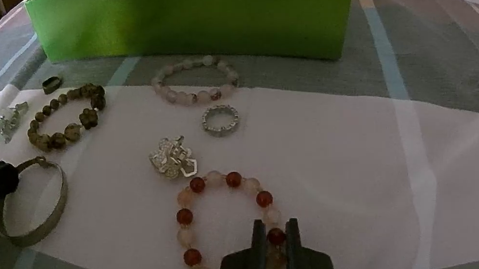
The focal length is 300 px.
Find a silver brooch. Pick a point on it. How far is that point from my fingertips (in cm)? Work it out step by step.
Where the fingertips would meet: pixel (279, 234), depth ≈ 12.9 cm
Silver brooch: pixel (172, 160), depth ≈ 14.9 cm
Forward = object depth − fingertip depth = 14.9 − 12.9 = 2.0 cm
Right of the fingertips ≈ -5.6 cm
Down from the fingertips ≈ -3.3 cm
Distance = √(forward² + right² + down²) = √(2.0² + (-5.6)² + (-3.3)²) = 6.8 cm
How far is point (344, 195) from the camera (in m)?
0.146
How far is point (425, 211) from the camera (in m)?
0.139
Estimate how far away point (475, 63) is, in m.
0.236
